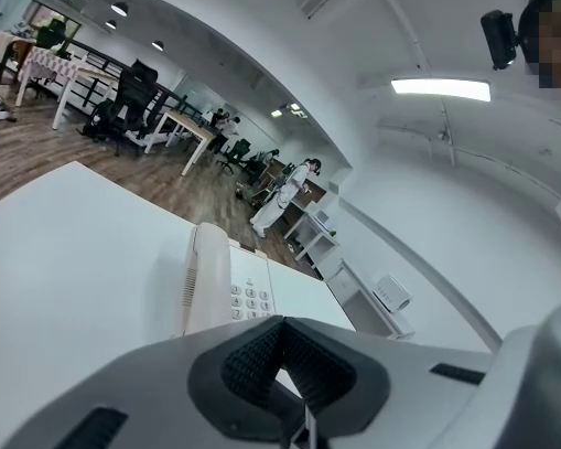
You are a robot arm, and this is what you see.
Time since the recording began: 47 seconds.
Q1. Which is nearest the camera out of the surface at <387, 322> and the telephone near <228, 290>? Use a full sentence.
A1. Looking at the surface at <387, 322> and the telephone near <228, 290>, the camera sits closer to the telephone near <228, 290>.

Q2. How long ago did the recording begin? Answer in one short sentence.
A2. The recording began 47 seconds ago.

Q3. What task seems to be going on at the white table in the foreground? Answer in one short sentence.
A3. A gripper seems to be reaching towards a desk telephone, perhaps to handle its receiver.

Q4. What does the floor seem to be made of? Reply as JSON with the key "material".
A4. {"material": "wood or wood-look planks"}

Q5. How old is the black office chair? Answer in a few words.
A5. Can't tell from the photo.

